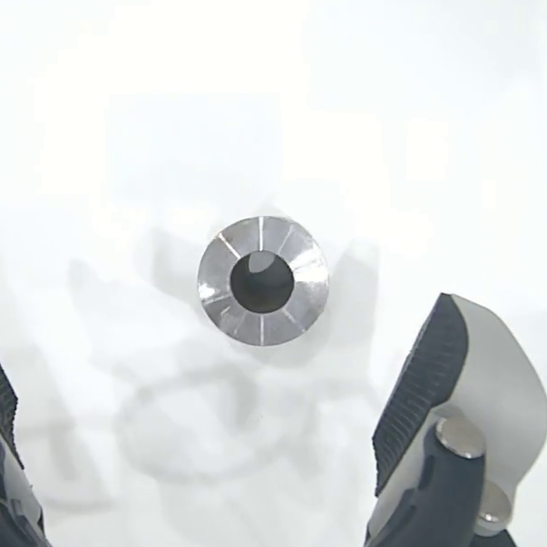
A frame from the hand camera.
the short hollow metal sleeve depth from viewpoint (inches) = 5
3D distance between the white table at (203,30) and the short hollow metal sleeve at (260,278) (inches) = 4
